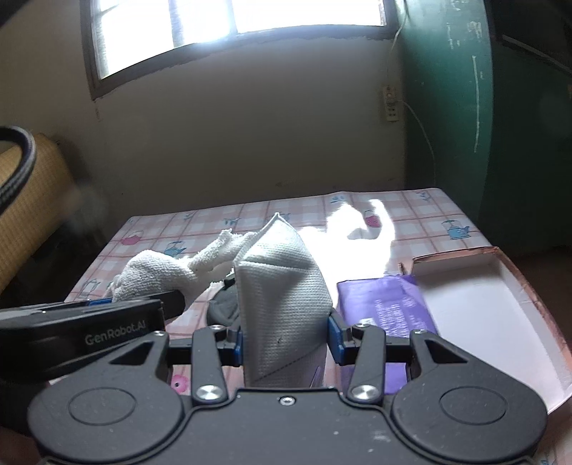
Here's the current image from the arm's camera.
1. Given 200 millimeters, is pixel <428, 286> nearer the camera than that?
No
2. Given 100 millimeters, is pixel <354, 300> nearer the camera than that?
No
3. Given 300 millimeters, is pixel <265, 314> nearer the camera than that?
Yes
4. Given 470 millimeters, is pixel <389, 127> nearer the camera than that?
No
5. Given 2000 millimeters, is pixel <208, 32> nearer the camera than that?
Yes
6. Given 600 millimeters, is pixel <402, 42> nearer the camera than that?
No
